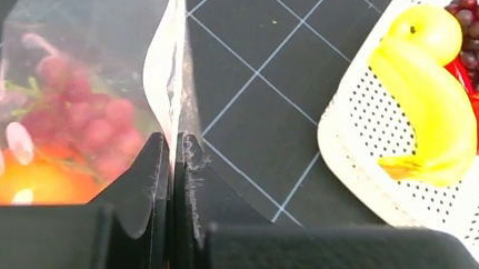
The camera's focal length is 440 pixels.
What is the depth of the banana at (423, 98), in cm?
49.1
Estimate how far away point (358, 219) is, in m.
0.46
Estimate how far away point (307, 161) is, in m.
0.47
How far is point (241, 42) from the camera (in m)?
0.51
